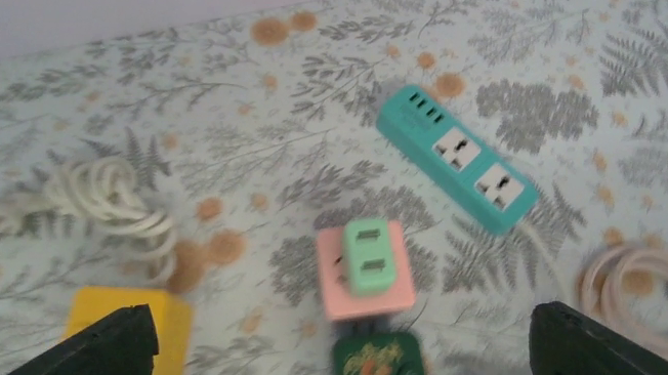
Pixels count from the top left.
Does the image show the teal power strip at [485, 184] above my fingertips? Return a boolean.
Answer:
true
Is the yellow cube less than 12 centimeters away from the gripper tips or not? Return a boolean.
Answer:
false
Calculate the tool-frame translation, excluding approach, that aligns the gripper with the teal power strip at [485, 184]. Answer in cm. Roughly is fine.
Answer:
right 13 centimeters / down 11 centimeters
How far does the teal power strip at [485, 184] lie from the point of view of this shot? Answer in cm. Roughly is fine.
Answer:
39 centimeters
